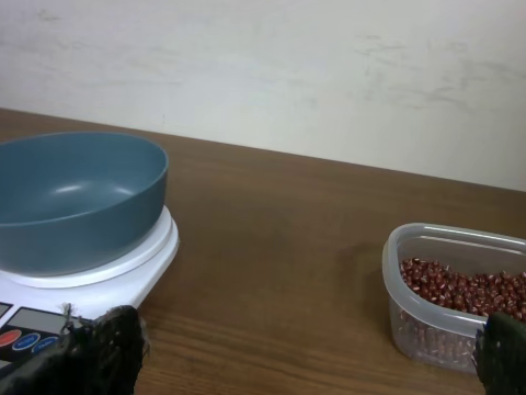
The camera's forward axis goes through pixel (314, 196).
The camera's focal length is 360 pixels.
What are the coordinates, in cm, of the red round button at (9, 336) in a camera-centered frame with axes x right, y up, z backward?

(-21.5, -9.8, -24.8)

